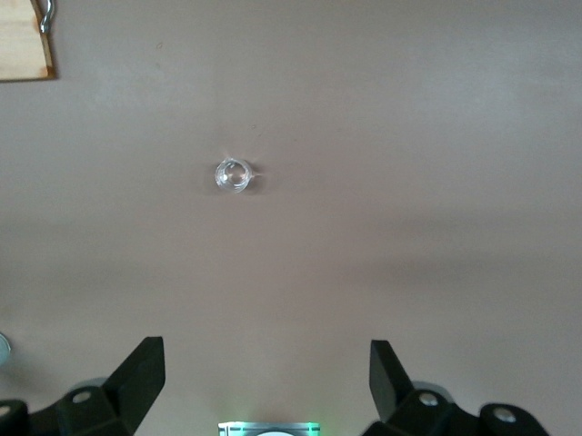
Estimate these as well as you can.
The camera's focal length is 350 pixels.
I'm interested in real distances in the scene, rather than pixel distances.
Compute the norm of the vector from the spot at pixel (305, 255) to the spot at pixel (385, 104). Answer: 10.8 inches.
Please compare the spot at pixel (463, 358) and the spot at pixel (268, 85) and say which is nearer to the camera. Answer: The spot at pixel (268, 85).
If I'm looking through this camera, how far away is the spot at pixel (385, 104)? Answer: 21.2 inches.
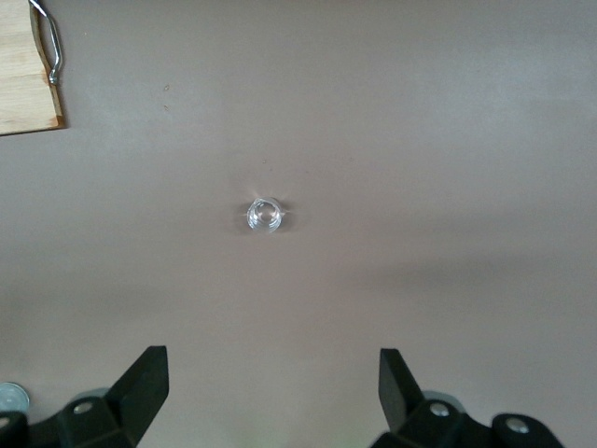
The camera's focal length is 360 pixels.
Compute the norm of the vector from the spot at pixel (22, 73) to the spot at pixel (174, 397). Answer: 22.3 inches.
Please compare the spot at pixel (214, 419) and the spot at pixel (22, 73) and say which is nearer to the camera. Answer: The spot at pixel (22, 73).
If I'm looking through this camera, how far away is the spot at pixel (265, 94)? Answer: 21.1 inches.
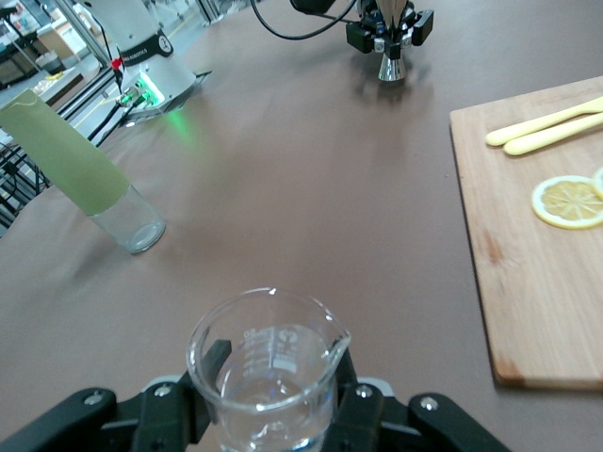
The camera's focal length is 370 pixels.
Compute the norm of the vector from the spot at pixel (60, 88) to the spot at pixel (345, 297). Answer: 74.9 inches.
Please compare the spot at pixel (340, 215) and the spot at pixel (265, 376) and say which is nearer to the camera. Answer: The spot at pixel (265, 376).
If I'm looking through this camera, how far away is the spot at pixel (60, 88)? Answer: 65.8 inches.
